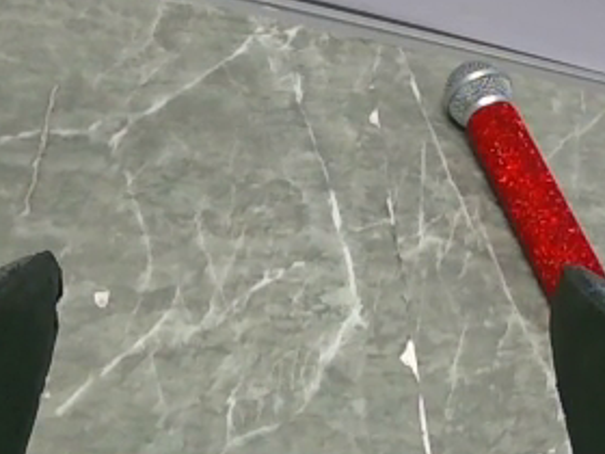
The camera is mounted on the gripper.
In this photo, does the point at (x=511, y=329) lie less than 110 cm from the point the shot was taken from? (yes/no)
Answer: Yes
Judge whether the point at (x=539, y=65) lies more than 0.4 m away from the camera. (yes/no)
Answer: Yes
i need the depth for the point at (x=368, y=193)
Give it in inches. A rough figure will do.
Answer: 22 in
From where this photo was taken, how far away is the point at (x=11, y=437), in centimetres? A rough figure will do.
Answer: 13 cm
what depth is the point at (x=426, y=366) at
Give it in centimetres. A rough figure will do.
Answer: 49 cm
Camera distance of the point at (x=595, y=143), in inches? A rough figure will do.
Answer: 27 in
